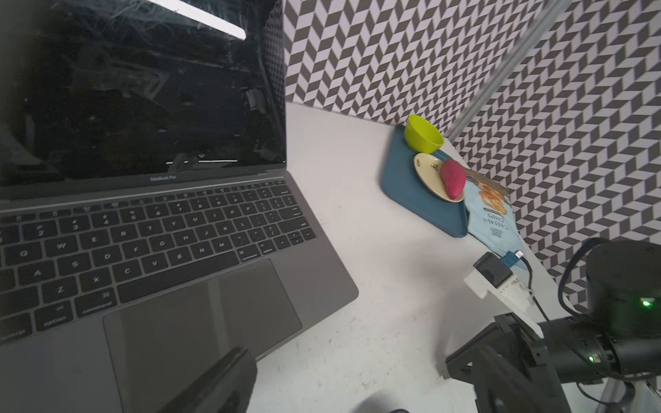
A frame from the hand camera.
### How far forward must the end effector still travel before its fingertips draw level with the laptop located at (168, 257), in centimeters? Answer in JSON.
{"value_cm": 12.9}

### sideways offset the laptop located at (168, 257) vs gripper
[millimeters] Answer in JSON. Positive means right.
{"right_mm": -176}

